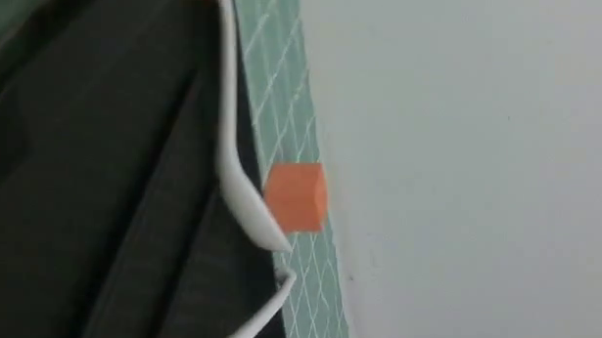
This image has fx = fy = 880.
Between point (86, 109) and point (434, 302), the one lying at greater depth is point (434, 302).
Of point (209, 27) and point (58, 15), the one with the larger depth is point (209, 27).
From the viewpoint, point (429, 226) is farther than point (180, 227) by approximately 13.5 inches.
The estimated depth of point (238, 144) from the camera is 19.9 inches.
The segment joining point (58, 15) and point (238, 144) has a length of 7.5 inches.
